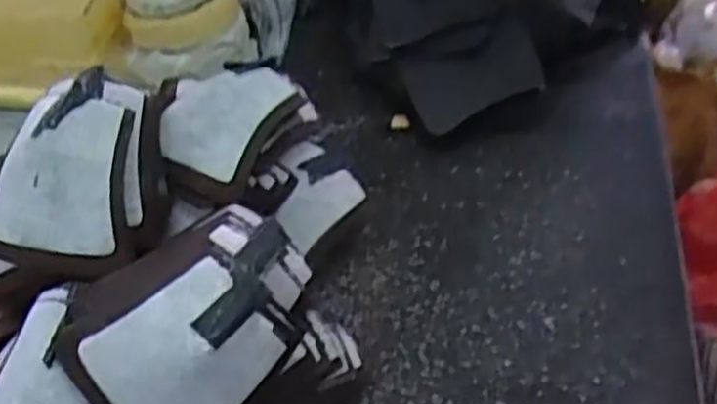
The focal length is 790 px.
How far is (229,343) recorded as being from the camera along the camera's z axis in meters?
0.282

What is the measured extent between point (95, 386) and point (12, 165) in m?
0.105

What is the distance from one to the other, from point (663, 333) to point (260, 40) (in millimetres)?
314

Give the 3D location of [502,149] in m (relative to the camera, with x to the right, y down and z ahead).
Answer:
(0.084, -0.031, 0.470)

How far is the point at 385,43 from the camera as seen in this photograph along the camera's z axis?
1.665ft

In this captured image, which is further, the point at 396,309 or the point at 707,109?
the point at 707,109

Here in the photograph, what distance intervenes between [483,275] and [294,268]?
0.118 metres

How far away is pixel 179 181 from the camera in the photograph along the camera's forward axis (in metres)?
0.361

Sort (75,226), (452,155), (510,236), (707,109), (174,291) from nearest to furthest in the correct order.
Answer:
(174,291) < (75,226) < (510,236) < (452,155) < (707,109)

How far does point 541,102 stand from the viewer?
487 millimetres

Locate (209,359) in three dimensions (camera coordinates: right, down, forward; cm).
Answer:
(-5.3, 5.6, 28.0)

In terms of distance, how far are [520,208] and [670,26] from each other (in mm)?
370

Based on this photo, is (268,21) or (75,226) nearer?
(75,226)

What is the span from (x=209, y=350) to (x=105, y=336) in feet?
0.144

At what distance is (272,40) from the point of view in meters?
0.529

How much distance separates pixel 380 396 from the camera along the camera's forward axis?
35.4cm

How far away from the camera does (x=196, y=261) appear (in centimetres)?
29.3

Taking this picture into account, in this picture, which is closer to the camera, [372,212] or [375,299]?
[375,299]

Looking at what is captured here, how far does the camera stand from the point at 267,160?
1.269 ft

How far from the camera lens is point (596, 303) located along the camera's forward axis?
394mm

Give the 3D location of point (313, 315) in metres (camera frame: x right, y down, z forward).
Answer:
(-0.020, 0.048, 0.337)

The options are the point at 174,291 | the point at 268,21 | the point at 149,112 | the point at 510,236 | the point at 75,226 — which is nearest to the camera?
the point at 174,291
